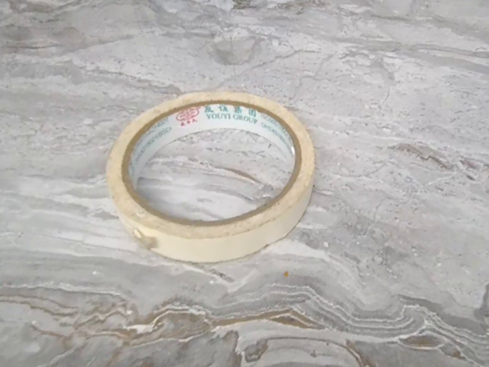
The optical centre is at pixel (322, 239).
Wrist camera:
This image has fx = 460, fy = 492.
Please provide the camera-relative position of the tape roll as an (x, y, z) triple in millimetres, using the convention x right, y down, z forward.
-49, 4, 191

